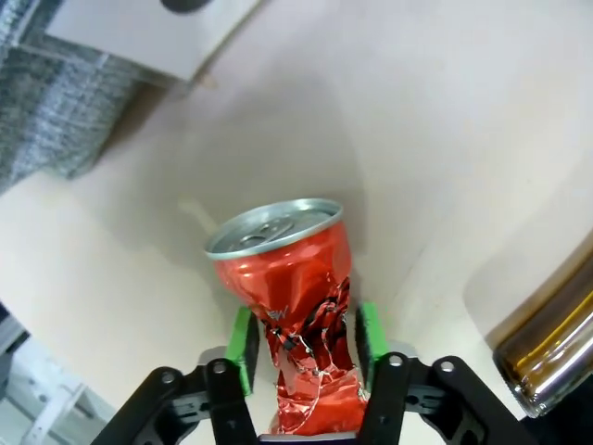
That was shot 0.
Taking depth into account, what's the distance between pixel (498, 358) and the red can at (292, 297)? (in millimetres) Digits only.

129

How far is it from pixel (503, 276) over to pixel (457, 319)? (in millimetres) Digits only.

34

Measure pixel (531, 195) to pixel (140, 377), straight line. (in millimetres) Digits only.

252

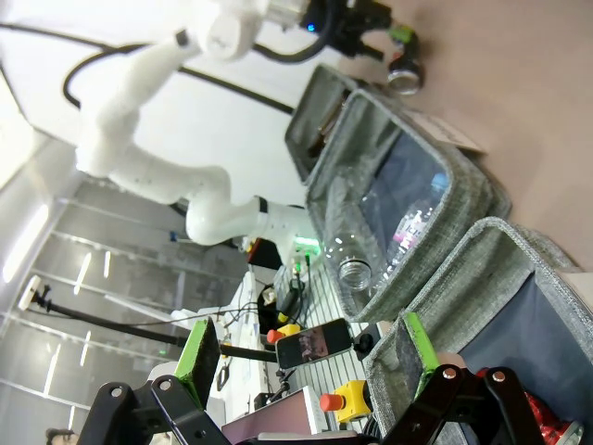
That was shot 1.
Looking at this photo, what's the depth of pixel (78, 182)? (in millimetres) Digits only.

3271

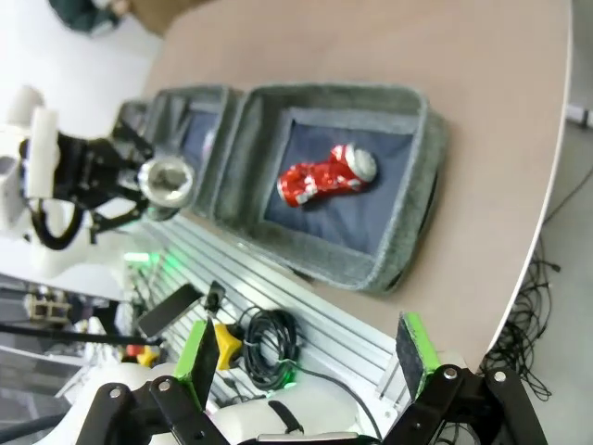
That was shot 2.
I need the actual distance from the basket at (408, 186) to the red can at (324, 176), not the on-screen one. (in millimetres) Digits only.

135

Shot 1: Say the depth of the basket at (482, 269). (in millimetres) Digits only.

279

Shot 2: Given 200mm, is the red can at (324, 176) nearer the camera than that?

No.

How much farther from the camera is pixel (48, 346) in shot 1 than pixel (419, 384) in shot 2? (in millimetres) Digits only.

2152

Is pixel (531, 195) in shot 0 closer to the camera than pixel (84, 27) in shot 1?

Yes.

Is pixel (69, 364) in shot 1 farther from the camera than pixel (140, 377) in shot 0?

Yes.

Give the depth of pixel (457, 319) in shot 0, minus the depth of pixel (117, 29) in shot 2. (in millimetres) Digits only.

-943

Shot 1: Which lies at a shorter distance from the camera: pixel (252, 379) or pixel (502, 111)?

pixel (502, 111)

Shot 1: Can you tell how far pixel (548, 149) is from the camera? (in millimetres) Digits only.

278

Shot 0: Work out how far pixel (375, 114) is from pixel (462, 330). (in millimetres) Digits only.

124

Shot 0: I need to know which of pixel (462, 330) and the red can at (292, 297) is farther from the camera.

pixel (462, 330)

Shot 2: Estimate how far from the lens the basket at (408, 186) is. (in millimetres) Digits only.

310

